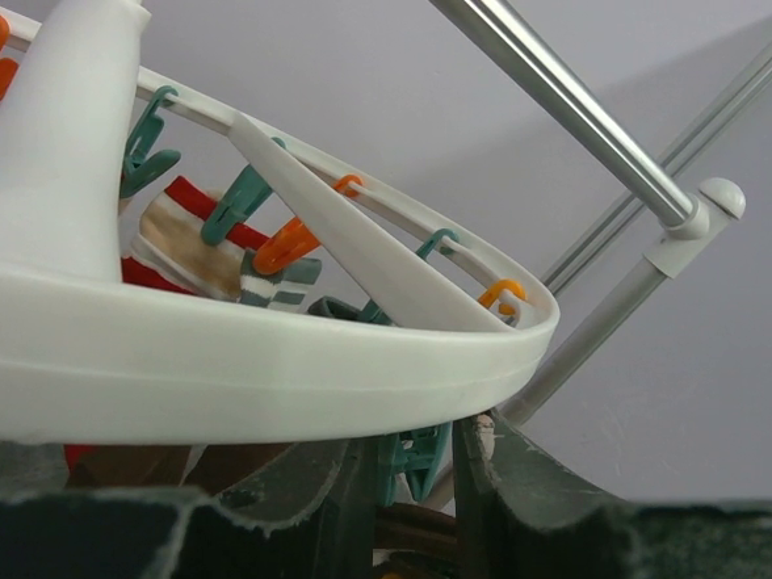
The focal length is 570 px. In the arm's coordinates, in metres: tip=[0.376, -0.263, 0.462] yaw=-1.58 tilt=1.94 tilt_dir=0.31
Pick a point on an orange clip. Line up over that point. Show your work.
Orange clip: at (293, 242)
Going straight down, the gripper lands at: (416, 387)
Gap right in the picture ≈ -0.050 m
Gap up in the picture ≈ 0.171 m
Picture right, in the arm's axes = (cos(yaw), sin(yaw)) = (cos(-1.58), sin(-1.58)) = (-0.009, -1.000)
Picture up, in the arm's axes = (-sin(yaw), cos(yaw)) = (1.000, -0.009)
Move = gap right × picture right + gap up × picture up = -0.050 × (-0.009, -1.000) + 0.171 × (1.000, -0.009) = (0.171, 0.048) m
Target = tip + move = (0.376, -0.263) + (0.171, 0.048) = (0.547, -0.215) m
Distance to move = √(0.171² + 0.048²) = 0.178 m
Already lined up (within 0.02 m)? 0.178 ≥ 0.02, so no
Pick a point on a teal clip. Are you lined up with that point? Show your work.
Teal clip: at (246, 196)
Going straight down, the gripper lands at: (416, 387)
Gap right in the picture ≈ -0.087 m
Gap up in the picture ≈ 0.198 m
Picture right, in the arm's axes = (cos(yaw), sin(yaw)) = (cos(-1.58), sin(-1.58)) = (-0.009, -1.000)
Picture up, in the arm's axes = (-sin(yaw), cos(yaw)) = (1.000, -0.009)
Move = gap right × picture right + gap up × picture up = -0.087 × (-0.009, -1.000) + 0.198 × (1.000, -0.009) = (0.199, 0.085) m
Target = tip + move = (0.376, -0.263) + (0.199, 0.085) = (0.575, -0.178) m
Distance to move = √(0.199² + 0.085²) = 0.216 m
Lined up (within 0.02 m)? 0.216 ≥ 0.02, so no
